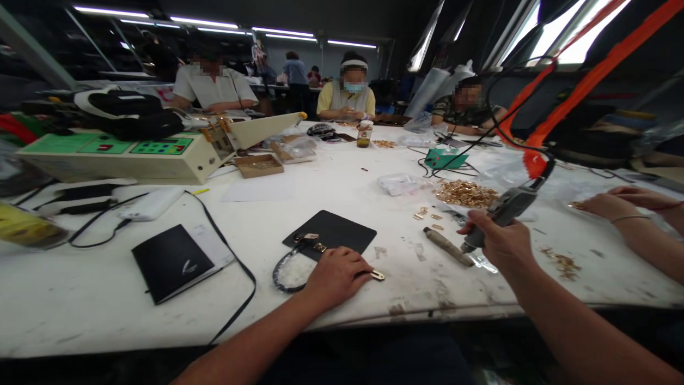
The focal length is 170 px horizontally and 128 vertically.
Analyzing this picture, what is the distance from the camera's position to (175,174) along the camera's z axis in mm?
642

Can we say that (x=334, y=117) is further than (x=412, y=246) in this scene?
Yes

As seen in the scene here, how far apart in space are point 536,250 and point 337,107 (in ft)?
5.277

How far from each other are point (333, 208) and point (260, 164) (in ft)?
1.480

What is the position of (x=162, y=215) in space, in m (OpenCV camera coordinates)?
(-0.502, 0.086, 0.508)

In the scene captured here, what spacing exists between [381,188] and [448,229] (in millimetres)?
268

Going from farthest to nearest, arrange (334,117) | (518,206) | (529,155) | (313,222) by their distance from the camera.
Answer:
1. (334,117)
2. (313,222)
3. (529,155)
4. (518,206)

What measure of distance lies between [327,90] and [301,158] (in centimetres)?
111.4

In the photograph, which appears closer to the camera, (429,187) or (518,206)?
(518,206)

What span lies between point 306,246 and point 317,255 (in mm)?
40

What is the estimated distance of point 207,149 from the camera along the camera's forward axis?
2.079 feet

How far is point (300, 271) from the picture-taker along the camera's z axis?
1.225 ft

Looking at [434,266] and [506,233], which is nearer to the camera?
[506,233]

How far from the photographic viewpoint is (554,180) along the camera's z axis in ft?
2.296

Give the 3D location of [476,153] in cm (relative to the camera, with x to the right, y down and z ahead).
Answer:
(89.8, -34.9, 110.6)

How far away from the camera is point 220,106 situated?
130.8 centimetres

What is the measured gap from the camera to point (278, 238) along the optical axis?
44.0cm

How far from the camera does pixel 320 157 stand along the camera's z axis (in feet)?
2.735

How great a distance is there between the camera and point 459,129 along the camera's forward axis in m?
1.501

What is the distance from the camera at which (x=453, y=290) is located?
34.6 centimetres

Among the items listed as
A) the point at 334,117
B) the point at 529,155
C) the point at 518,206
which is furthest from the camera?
the point at 334,117

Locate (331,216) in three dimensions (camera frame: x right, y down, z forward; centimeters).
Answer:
(-3.0, 9.4, 50.5)

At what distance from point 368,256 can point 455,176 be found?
0.660 metres
